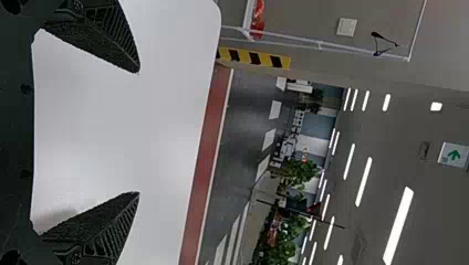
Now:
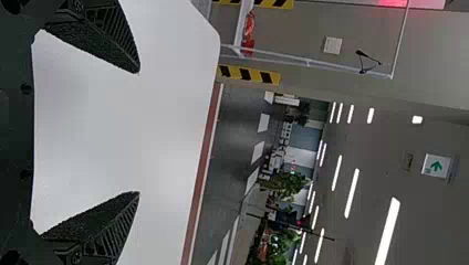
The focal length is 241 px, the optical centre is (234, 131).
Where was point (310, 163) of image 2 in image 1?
[322, 152]
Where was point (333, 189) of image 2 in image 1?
[345, 178]
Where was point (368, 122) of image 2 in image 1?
[384, 109]
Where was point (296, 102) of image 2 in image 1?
[310, 89]
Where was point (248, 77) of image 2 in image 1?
[257, 62]
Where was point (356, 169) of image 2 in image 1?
[369, 158]
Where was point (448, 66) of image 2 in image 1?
out of view
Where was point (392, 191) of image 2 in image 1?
[405, 180]
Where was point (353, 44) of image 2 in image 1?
[368, 26]
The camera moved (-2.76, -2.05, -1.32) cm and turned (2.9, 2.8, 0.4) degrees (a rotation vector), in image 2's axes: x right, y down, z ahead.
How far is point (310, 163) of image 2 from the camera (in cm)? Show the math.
Match in image 1: (322, 152)
Lens distortion: small
Corrected for the turn = (322, 152) rotated by (-2.9, -2.8, -0.4) degrees = (310, 163)
Parallax in x = 310 - 310 = 0 px, too small to triangulate
Depth by eye ≈ 1231.5 cm
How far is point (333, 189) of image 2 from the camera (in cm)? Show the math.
Match in image 1: (345, 178)
Lens distortion: small
Corrected for the turn = (345, 178) rotated by (-2.9, -2.8, -0.4) degrees = (333, 189)
Parallax in x = 333 - 333 = 0 px, too small to triangulate
Depth by eye ≈ 813.3 cm
